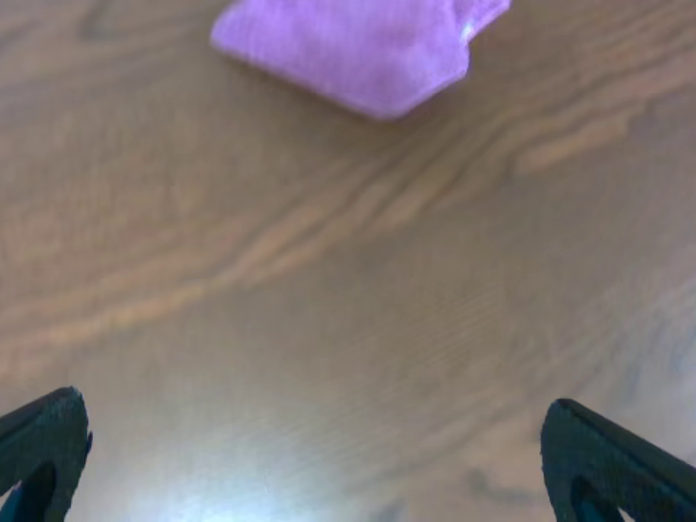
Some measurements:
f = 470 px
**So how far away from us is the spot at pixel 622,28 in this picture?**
roughly 401 millimeters

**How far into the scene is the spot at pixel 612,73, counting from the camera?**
roughly 393 millimeters

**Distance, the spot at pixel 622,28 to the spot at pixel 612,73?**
roughly 43 millimeters

